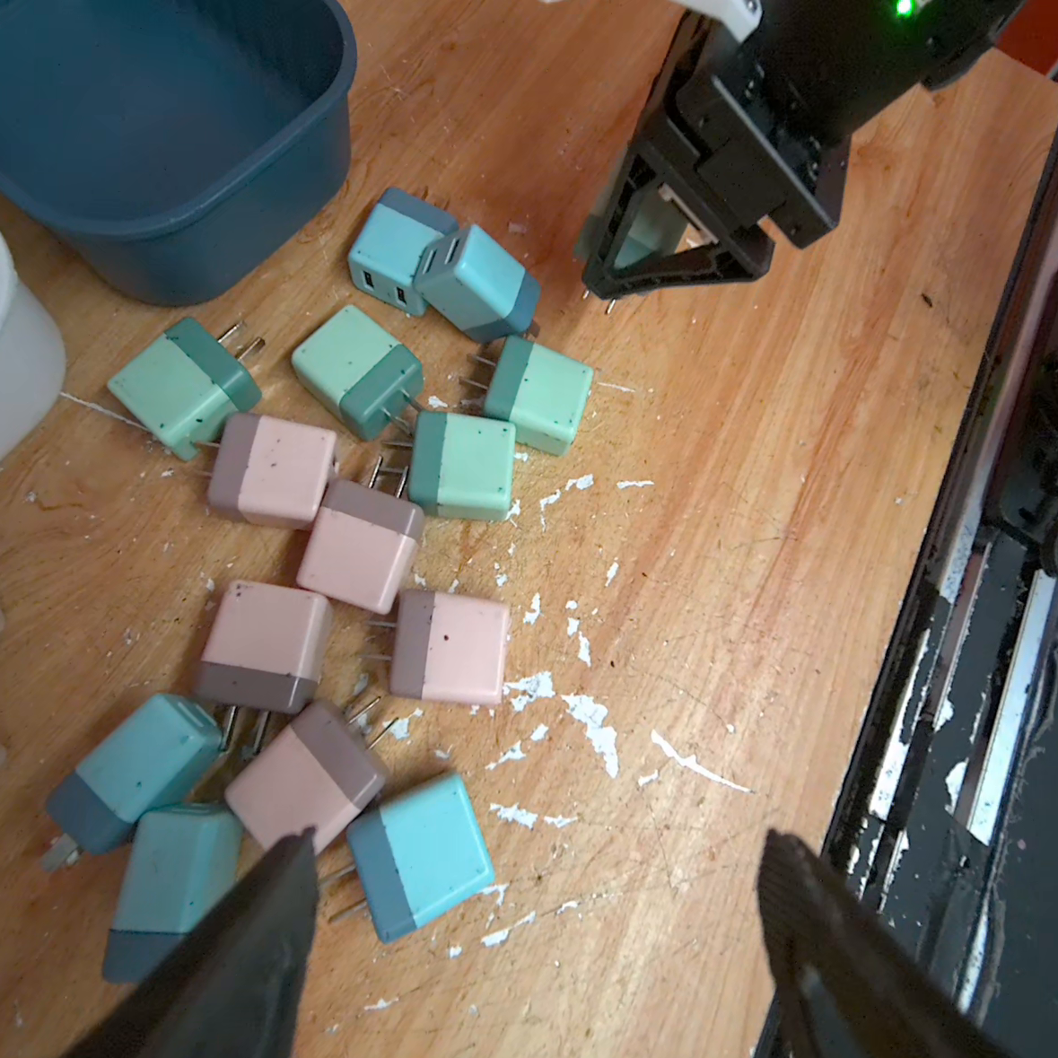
How wide is the light blue plug where the fingers would close on it? [cm] Use a full sentence. -> The span of the light blue plug from edge to edge is 4.5 cm.
